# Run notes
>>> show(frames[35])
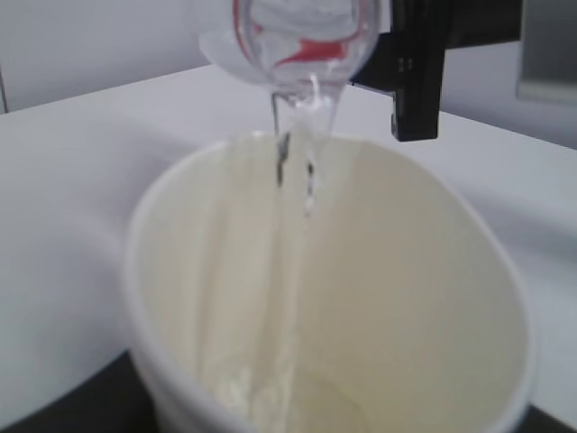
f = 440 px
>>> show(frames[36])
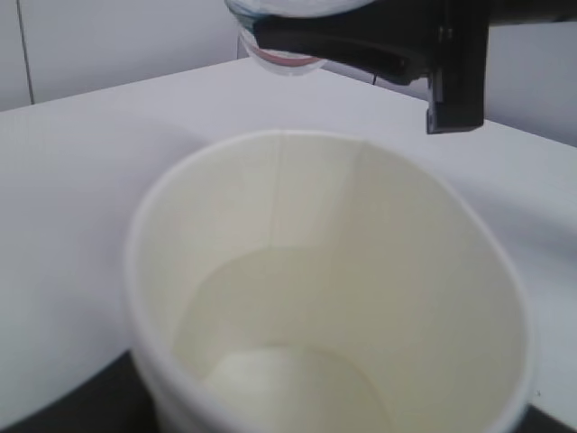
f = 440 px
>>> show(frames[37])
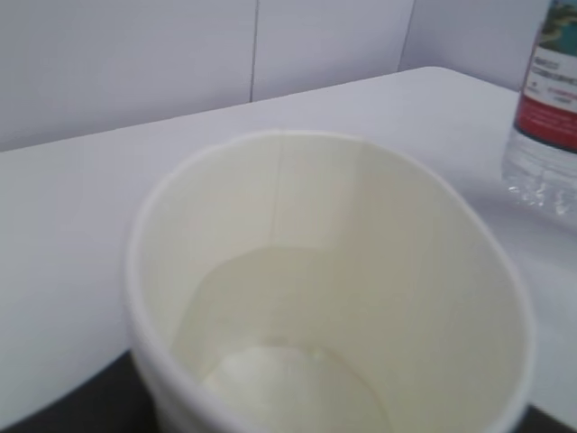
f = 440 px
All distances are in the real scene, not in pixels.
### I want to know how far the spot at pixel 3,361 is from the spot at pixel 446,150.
Close to 37.1 centimetres.

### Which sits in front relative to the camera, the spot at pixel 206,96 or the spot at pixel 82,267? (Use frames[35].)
The spot at pixel 82,267, it seems.

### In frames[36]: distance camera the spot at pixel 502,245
Somewhere near 31.6 centimetres.

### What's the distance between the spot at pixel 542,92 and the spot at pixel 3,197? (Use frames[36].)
The distance is about 58.4 centimetres.

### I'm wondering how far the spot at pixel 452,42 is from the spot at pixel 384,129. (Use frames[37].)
Somewhere around 34.2 centimetres.

